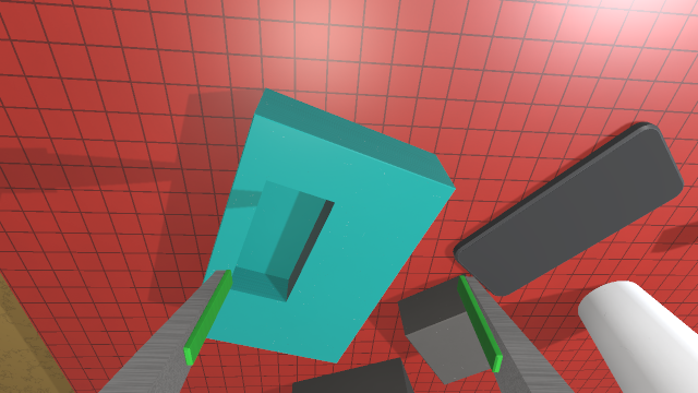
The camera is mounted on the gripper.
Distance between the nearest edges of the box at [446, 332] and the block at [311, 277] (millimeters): 39 mm
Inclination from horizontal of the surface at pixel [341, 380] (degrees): 90°
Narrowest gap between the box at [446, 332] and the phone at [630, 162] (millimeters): 4 mm
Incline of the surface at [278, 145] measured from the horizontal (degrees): 0°
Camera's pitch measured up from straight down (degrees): 33°
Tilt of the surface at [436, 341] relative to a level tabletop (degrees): 0°
